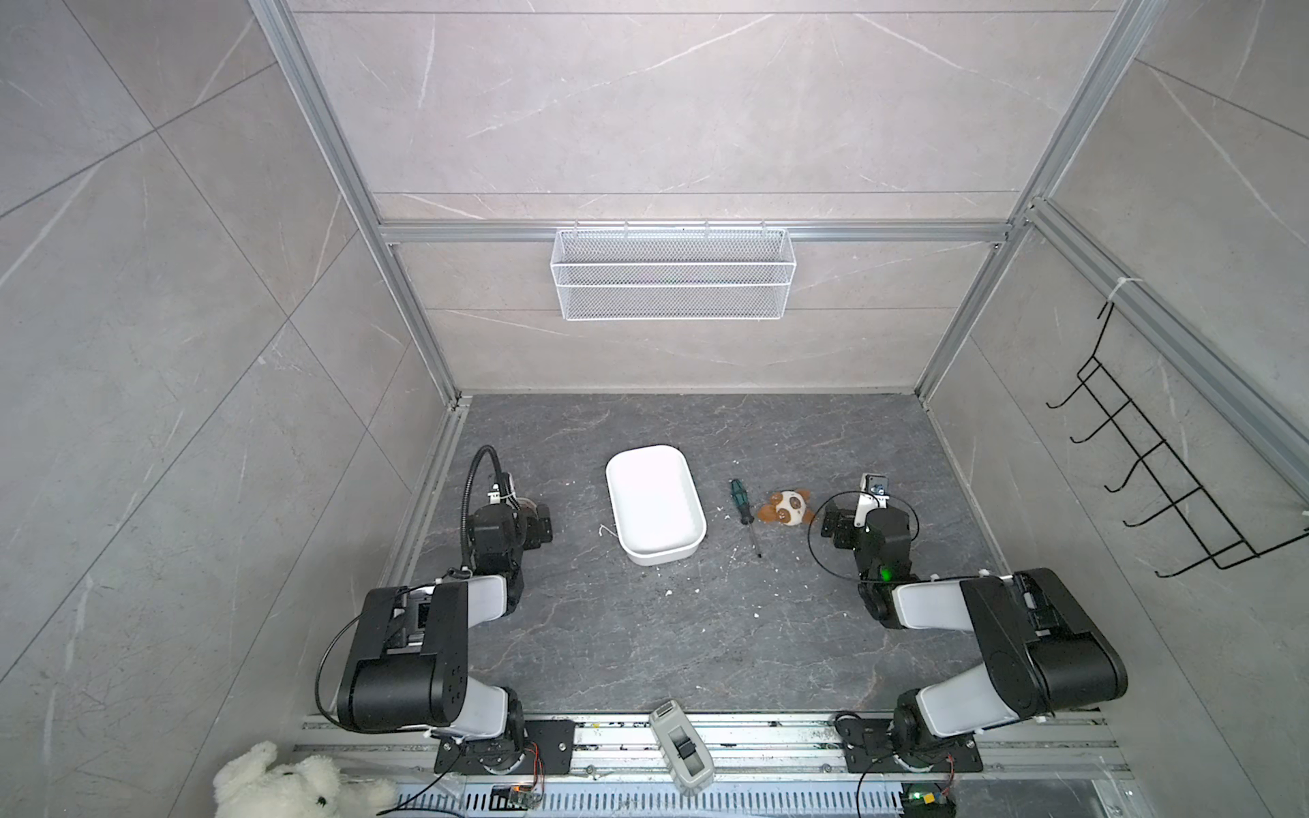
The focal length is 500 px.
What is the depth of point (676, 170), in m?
0.859
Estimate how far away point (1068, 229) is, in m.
0.806
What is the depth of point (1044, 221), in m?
0.856
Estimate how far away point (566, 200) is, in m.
0.898
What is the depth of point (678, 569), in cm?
93.7
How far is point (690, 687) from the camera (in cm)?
80.7
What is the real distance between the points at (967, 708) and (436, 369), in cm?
117.0
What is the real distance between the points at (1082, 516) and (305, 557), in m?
1.247
